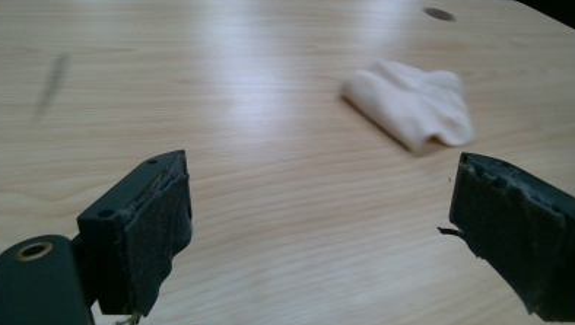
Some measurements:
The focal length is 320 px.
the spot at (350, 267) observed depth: 16.3 cm
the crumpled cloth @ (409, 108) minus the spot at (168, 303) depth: 10.4 cm
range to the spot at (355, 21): 40.0 cm
